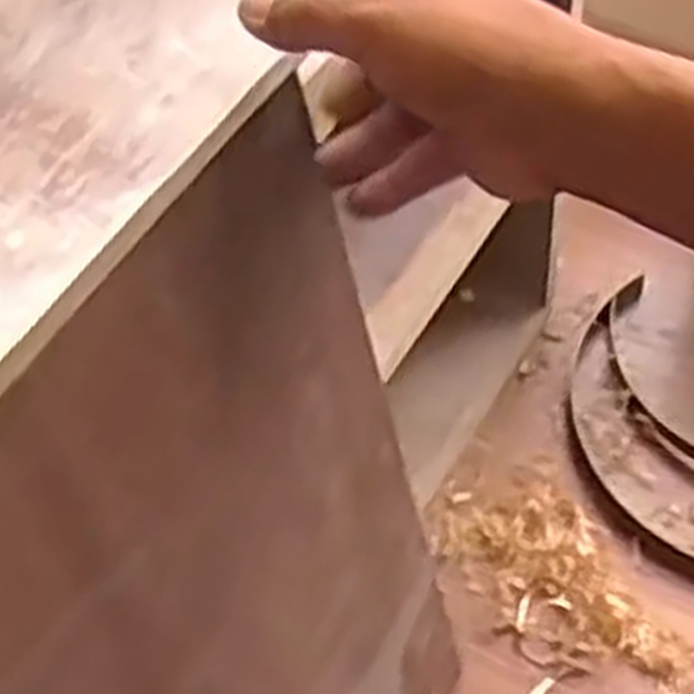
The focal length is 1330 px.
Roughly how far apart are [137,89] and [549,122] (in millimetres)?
210

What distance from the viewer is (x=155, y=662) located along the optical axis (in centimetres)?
56.5

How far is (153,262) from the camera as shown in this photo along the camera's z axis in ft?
1.607

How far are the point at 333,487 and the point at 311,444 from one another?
0.039 m

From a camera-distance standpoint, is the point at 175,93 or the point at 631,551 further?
the point at 631,551

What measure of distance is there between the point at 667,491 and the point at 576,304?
172 mm

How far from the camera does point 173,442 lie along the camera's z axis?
529mm

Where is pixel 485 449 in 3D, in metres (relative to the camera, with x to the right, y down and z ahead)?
(0.105, 0.077, 1.018)

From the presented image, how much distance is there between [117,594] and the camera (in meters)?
0.520

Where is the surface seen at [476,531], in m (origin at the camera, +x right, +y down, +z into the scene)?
(0.093, 0.130, 0.964)

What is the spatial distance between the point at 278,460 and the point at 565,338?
503 mm

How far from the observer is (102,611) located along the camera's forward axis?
1.687 feet

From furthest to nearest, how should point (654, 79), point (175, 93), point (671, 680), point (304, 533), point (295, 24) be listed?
point (671, 680)
point (304, 533)
point (175, 93)
point (295, 24)
point (654, 79)

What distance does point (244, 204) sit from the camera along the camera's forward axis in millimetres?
526

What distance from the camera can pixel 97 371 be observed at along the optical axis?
47.5 cm

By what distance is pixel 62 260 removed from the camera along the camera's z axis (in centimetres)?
50.8

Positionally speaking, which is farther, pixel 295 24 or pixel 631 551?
pixel 631 551

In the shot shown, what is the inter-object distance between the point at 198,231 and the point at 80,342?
7.0cm

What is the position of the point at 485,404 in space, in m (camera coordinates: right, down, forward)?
(0.107, 0.043, 1.030)

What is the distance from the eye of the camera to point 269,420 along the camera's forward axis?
1.952 feet

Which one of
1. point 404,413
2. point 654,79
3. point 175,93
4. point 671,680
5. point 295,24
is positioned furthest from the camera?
point 404,413

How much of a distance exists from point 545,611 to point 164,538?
448 millimetres

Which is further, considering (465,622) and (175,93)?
(465,622)
